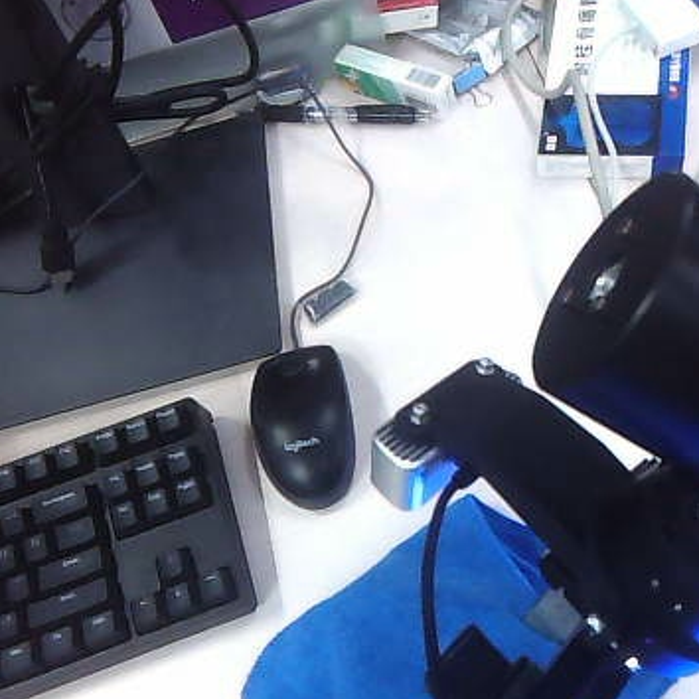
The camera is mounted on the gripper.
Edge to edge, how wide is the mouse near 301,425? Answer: ~0.059m
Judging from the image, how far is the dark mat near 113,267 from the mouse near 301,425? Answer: ~0.217m
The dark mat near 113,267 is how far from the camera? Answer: ~0.641m
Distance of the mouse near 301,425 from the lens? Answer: ~0.529m
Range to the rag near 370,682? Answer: ~0.463m
